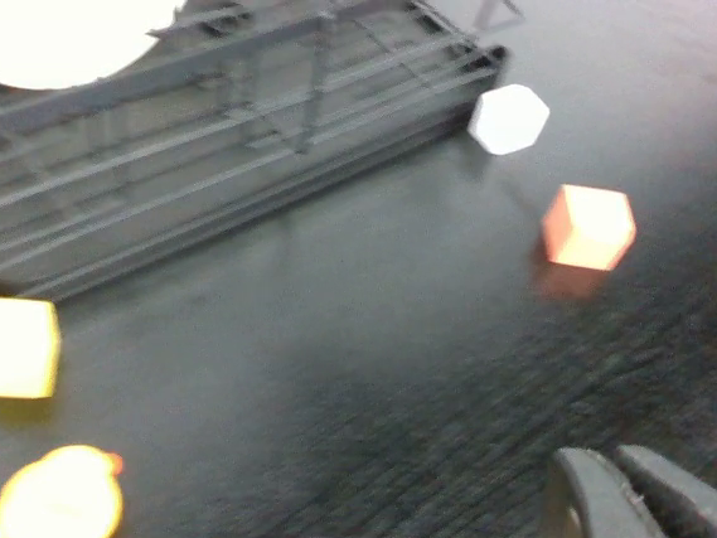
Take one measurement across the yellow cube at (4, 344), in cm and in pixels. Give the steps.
Real size ≈ 5.0 cm
Opposite edges: (1, 396), (7, 299)
Apparent size = sqrt((7 - 1)^2 + (396 - 299)^2) = 97 px
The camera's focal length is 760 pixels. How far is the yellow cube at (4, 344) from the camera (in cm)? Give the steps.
Distance from the camera = focal length * real size / apparent size = 760 * 5.0 / 97 = 39.2 cm
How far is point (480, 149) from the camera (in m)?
0.57
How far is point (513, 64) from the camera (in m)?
0.64
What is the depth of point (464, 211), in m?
0.53
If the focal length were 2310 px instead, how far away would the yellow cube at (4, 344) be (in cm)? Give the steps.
Distance from the camera = focal length * real size / apparent size = 2310 * 5.0 / 97 = 119.1 cm
